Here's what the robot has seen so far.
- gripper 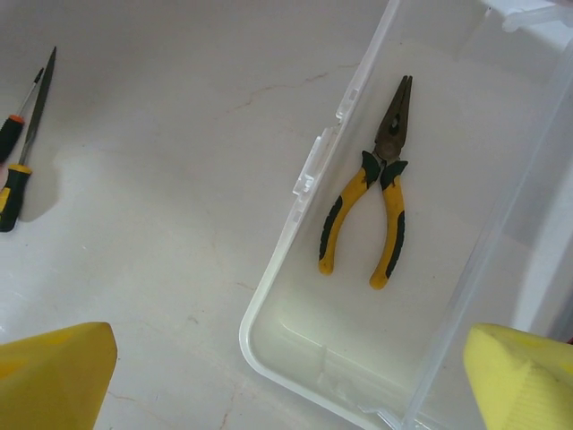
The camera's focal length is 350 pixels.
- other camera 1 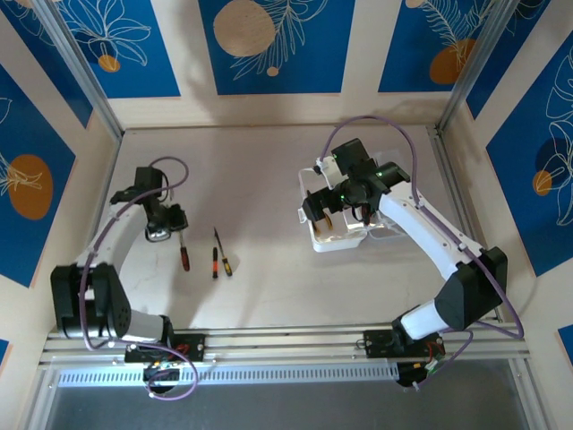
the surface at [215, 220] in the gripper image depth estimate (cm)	28.9
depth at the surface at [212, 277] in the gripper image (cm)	28.7
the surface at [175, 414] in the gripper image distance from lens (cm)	28.5
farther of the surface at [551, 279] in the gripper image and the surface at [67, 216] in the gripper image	surface at [67, 216] in the gripper image
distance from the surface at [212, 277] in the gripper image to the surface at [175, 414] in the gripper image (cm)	11.6
